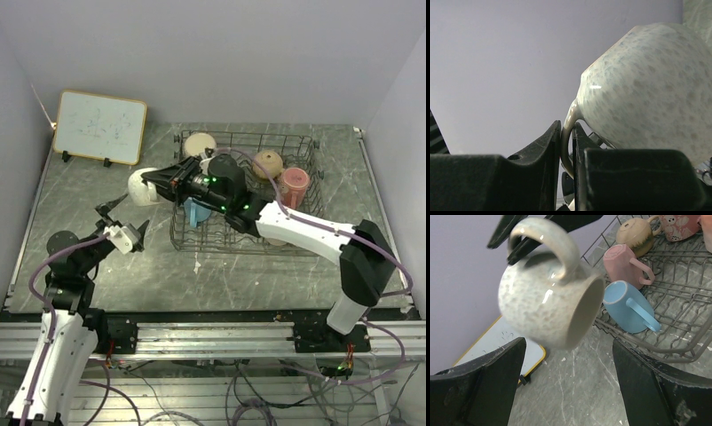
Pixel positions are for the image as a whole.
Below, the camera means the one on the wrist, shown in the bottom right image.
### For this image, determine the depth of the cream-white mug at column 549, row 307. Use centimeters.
It's 14 centimeters away.

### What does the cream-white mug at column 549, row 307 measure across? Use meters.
I'd put it at 0.11 meters.

